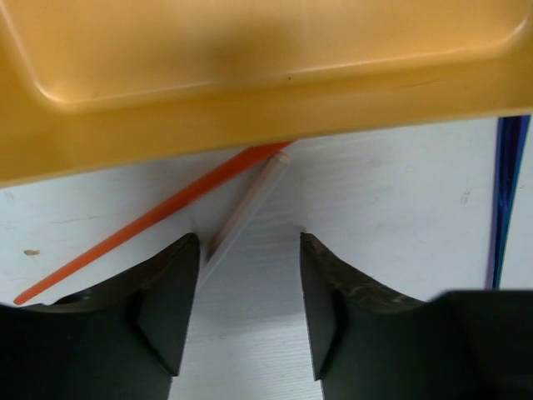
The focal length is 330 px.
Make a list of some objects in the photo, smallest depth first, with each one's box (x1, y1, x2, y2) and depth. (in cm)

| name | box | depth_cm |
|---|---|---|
| yellow plastic tray | [0, 0, 533, 184] | 11.4 |
| orange stick | [14, 142, 291, 305] | 13.1 |
| blue plastic object | [486, 116, 531, 289] | 13.2 |
| white stick | [196, 152, 291, 292] | 13.4 |

